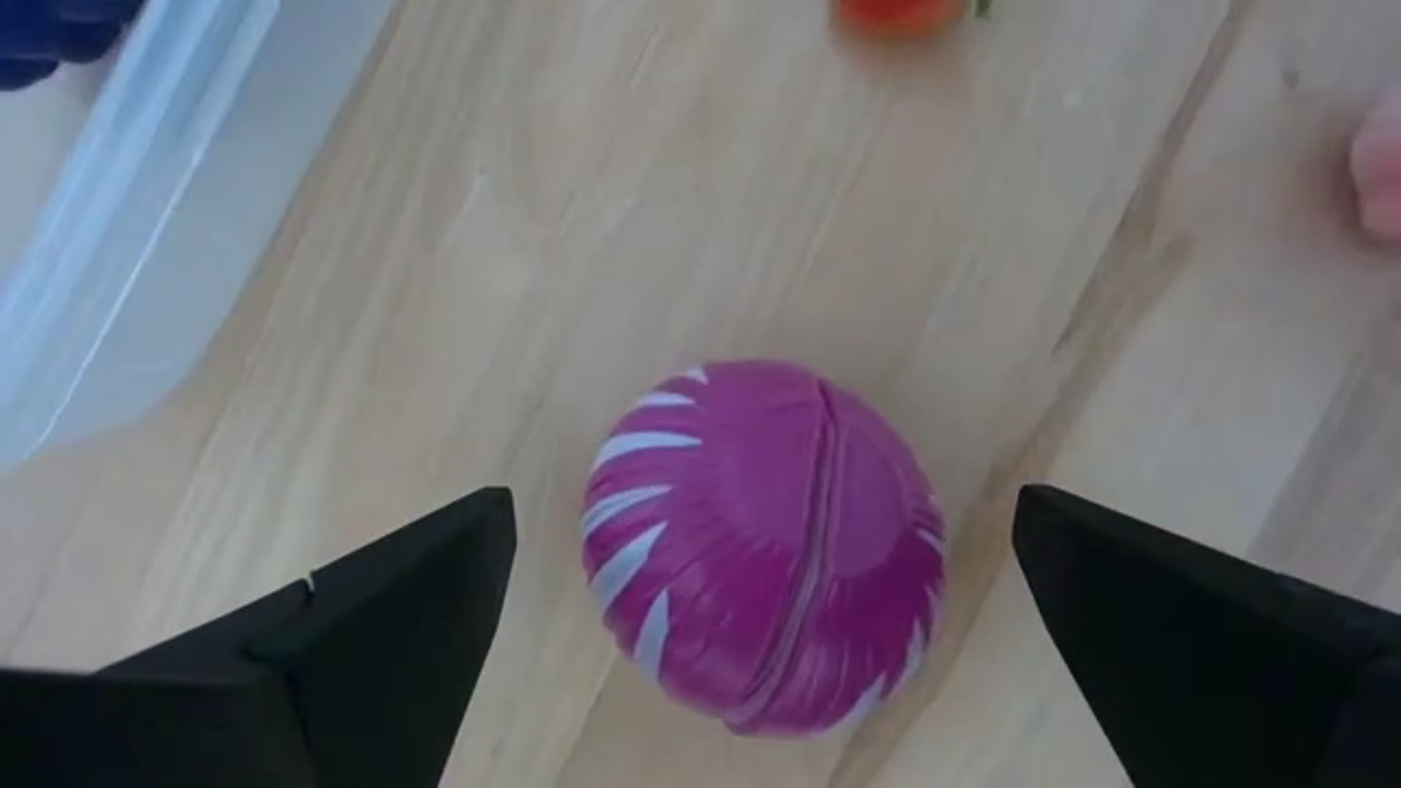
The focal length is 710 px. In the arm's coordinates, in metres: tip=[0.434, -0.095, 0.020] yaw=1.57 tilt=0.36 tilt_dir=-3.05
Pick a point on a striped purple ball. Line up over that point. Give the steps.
Striped purple ball: pixel (765, 550)
Where the gripper would land: (771, 523)
Error right in the image ≈ -0.001 m
Error up in the image ≈ -0.001 m
Image right, in the arm's axes = (cos(yaw), sin(yaw)) = (cos(1.57), sin(1.57)) = (0.001, 1.000)
Image up, in the arm's axes = (-sin(yaw), cos(yaw)) = (-1.000, 0.001)
Move = error right × image right + error up × image up = -0.001 × (0.001, 1.000) + (-0.001) × (-1.000, 0.001) = (0.001, -0.001) m
Target = tip + move = (0.434, -0.095) + (0.001, -0.001) = (0.435, -0.096) m
Length of the move = √(0.001² + (-0.001)²) = 0.001 m
Lined up before moving (within 0.02 m)? 0.001 < 0.02, so yes
